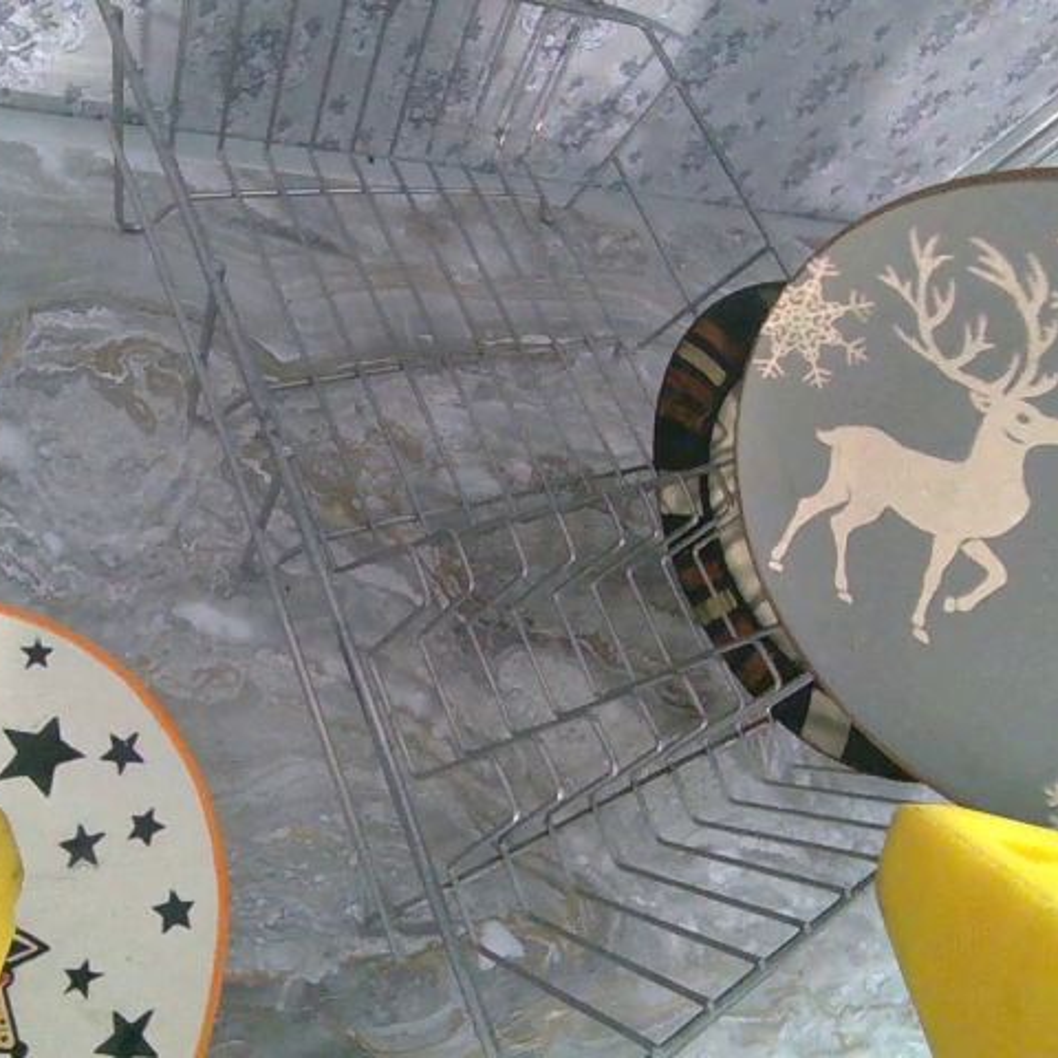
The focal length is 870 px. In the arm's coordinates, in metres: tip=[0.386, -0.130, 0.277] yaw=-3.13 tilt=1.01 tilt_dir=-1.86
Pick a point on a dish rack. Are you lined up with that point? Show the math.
Dish rack: at (433, 292)
Going straight down, the gripper lands at: (138, 951)
Offset right in the picture ≈ 0.110 m
Offset up in the picture ≈ 0.345 m
Picture right, in the arm's axes = (cos(yaw), sin(yaw)) = (cos(-3.13), sin(-3.13)) = (-1.000, -0.012)
Picture up, in the arm's axes = (-sin(yaw), cos(yaw)) = (0.012, -1.000)
Move = offset right · picture right + offset up · picture up = 0.110 · (-1.000, -0.012) + 0.345 · (0.012, -1.000) = (-0.106, -0.346) m
New position = tip + move = (0.386, -0.130) + (-0.106, -0.346) = (0.280, -0.476) m
Length of the move = √((-0.106)² + (-0.346)²) = 0.362 m
Lined up (within 0.02 m)? 0.362 ≥ 0.02, so no
